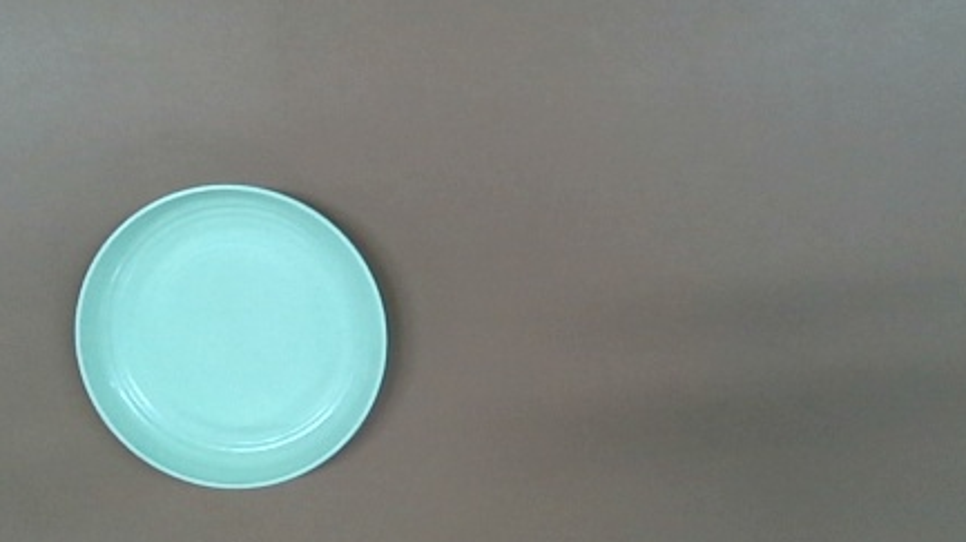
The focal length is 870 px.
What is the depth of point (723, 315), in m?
0.57
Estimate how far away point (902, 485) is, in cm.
58.2
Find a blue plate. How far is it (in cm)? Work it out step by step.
Location: (230, 328)
Edge pixels: (76, 336), (384, 336)
Apparent size = 384 − 76 = 308 px
Real size ≈ 19.8 cm
Depth = focal length × real size ÷ apparent size = 870 × 19.8 ÷ 308 = 55.9 cm
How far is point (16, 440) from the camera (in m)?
0.59
